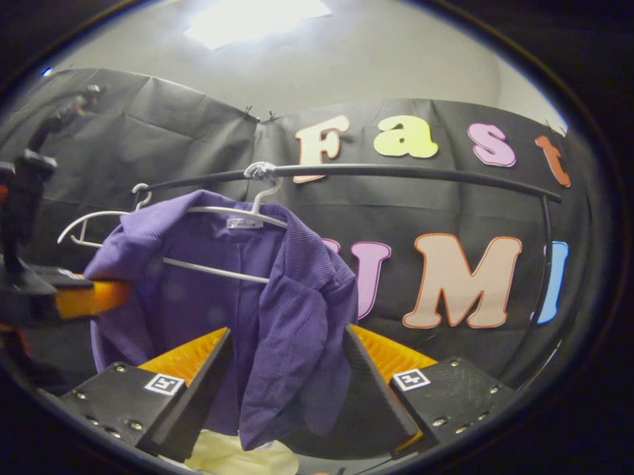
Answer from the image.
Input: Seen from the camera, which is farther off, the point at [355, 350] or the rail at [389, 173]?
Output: The rail at [389, 173], it's more distant.
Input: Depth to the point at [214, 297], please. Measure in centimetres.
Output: Looks like 22 cm.
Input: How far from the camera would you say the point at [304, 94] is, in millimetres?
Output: That's 913 mm.
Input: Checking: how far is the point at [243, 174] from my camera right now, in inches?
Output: 12 in, roughly.
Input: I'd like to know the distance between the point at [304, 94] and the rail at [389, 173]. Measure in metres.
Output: approx 1.06 m
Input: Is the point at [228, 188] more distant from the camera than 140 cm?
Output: no
